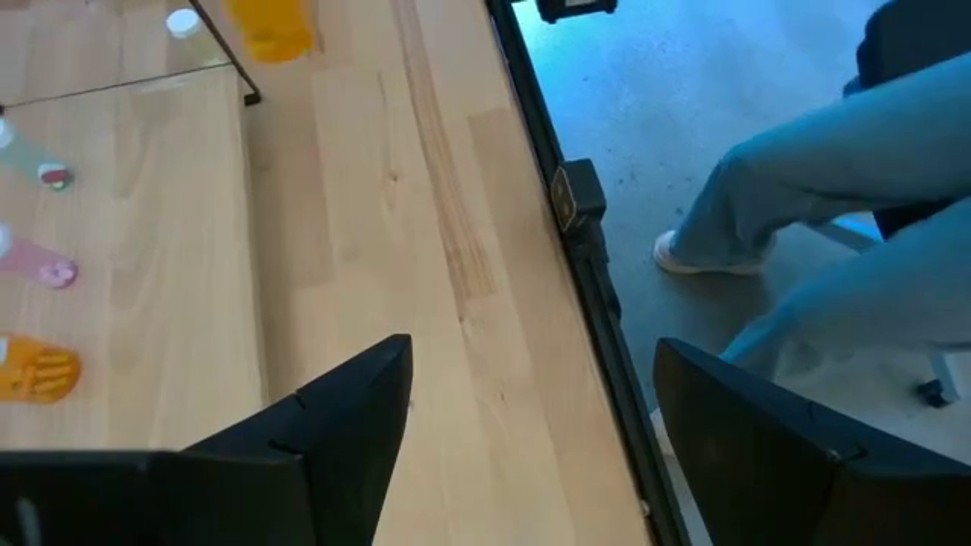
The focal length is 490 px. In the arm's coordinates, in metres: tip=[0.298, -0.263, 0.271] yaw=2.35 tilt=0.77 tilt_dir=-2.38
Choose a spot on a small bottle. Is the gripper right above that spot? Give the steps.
Small bottle: at (25, 156)
Going straight down, the gripper lands at: (496, 457)
Error right in the image: about -0.353 m
Error up in the image: about 0.202 m
Image right, in the arm's axes = (cos(yaw), sin(yaw)) = (cos(2.35), sin(2.35)) = (-0.703, 0.711)
Image up, in the arm's axes = (-sin(yaw), cos(yaw)) = (-0.711, -0.703)
Move = error right * image right + error up * image up = -0.353 * (-0.703, 0.711) + 0.202 * (-0.711, -0.703) = (0.105, -0.393) m
Target = tip + move = (0.298, -0.263) + (0.105, -0.393) = (0.403, -0.656) m
Distance to move = sqrt(0.105^2 + (-0.393)^2) = 0.407 m
Lined up (within 0.02 m)? 0.407 >= 0.02, so no
